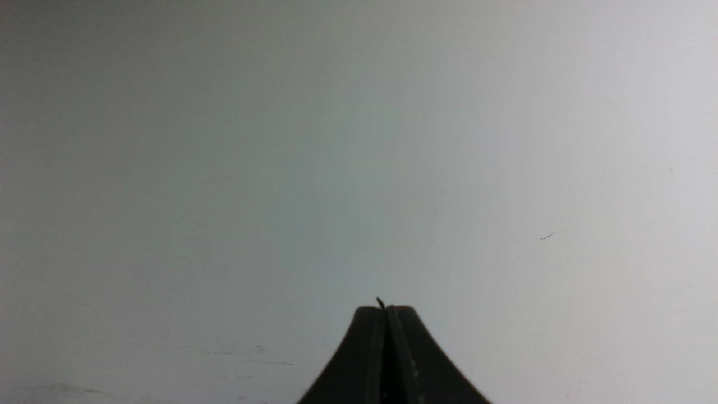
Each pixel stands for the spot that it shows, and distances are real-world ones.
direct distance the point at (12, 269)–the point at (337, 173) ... 37 cm.
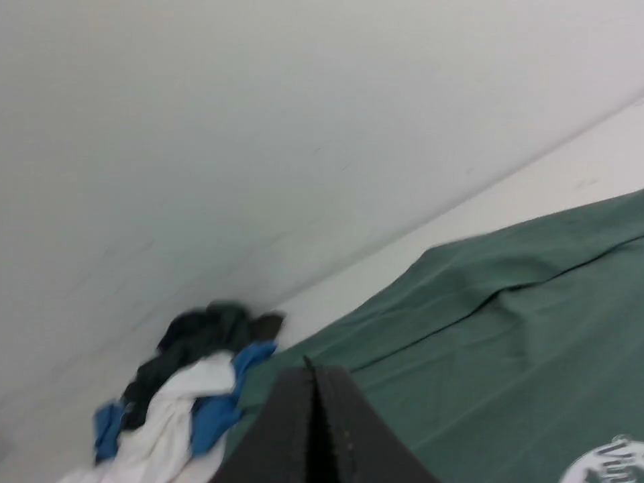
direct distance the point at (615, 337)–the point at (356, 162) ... 42 cm.
